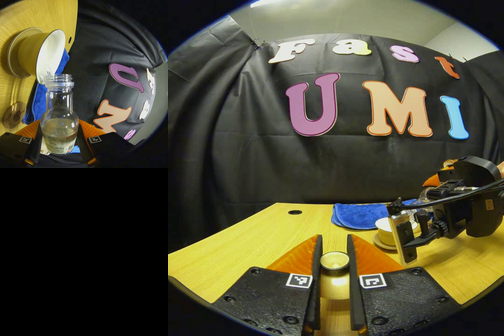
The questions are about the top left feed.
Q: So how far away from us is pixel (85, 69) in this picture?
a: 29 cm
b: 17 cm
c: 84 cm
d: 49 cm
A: d
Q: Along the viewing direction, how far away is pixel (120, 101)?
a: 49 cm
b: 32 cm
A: a
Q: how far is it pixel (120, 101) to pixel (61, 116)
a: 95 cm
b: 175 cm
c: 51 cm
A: c
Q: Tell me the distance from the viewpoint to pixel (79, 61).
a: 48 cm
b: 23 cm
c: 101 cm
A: a
